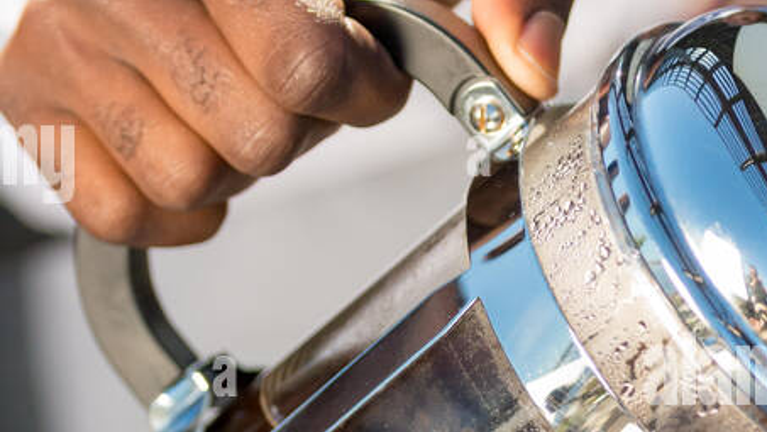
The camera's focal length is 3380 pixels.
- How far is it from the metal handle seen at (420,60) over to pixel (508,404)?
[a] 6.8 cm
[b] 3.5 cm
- [a]
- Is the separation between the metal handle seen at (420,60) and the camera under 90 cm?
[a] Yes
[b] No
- [a]
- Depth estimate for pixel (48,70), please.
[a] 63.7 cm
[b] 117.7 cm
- [a]
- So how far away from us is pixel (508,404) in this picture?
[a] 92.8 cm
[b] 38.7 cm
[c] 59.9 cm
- [c]
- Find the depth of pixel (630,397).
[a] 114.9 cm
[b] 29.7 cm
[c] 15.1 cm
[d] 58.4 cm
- [d]
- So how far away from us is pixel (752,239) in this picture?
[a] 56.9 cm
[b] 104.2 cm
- [a]
